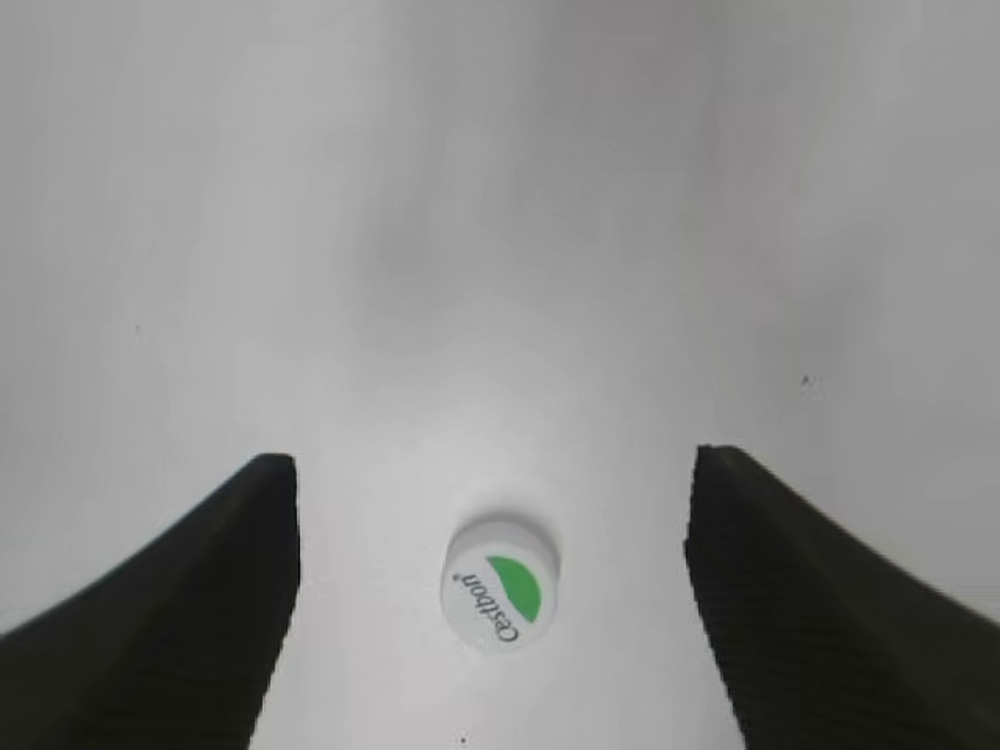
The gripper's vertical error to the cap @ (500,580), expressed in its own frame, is 63 millimeters down.
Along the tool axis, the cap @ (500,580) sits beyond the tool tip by 55 millimeters.
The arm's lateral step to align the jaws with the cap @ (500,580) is 2 millimeters right.
